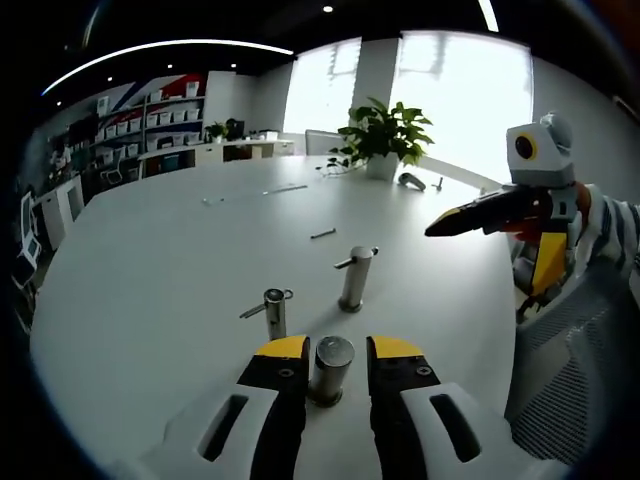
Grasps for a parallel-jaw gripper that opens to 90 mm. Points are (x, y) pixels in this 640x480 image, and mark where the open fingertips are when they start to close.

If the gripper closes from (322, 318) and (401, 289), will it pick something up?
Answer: No

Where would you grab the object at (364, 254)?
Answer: [[333, 272], [373, 291]]

